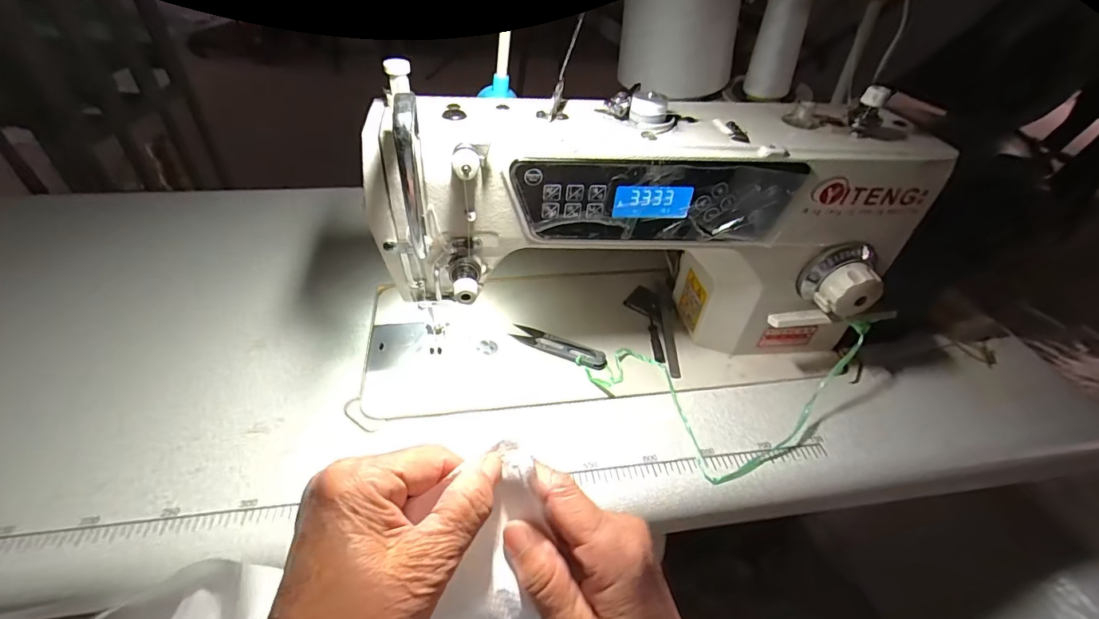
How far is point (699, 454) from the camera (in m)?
0.396
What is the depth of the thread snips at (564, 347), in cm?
46.8
